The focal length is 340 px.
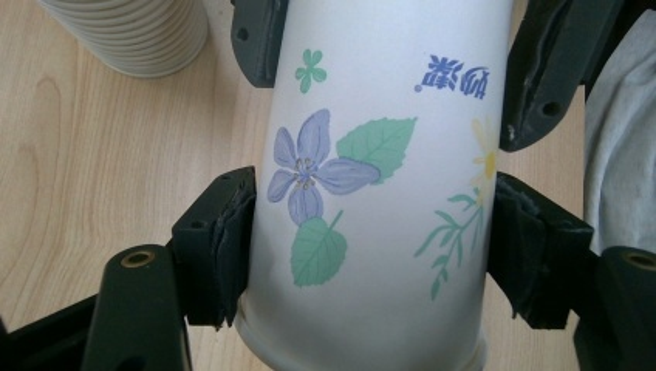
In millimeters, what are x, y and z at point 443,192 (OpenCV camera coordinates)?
(22, 1, 64)

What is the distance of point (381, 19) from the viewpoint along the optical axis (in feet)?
0.195

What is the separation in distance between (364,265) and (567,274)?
1.48 inches

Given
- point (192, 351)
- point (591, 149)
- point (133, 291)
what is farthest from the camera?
point (591, 149)

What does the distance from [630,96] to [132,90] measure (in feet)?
1.105

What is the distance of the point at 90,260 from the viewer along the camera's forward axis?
188 mm

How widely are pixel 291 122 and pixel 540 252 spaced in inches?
2.16

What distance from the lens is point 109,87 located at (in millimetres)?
202

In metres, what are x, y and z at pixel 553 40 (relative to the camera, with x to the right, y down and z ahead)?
(0.046, -0.030, 0.068)

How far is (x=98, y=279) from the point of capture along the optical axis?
187mm

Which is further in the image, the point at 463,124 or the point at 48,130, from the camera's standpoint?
the point at 48,130

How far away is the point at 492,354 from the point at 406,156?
0.656 ft

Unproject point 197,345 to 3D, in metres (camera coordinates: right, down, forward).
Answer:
(-0.073, 0.090, 0.188)

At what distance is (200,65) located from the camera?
0.210 m

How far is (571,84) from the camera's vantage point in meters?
0.070

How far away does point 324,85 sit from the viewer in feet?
0.209

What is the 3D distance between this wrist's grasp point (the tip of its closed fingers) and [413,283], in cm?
5.0

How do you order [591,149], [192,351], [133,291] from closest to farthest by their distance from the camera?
[133,291], [192,351], [591,149]

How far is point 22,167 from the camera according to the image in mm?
191

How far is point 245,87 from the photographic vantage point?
0.211 m

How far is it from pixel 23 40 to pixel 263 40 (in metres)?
0.216

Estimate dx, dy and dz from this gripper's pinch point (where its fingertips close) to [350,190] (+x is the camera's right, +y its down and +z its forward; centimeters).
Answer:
(-0.5, -0.6, -5.0)

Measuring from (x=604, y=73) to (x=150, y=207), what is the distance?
332mm

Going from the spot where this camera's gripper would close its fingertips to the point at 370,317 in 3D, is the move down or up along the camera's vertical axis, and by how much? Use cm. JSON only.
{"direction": "down", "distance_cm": 1.9}

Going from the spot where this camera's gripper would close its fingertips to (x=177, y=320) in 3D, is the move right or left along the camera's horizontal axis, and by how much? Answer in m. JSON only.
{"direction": "left", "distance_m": 0.033}

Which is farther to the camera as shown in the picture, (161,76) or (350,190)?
(161,76)
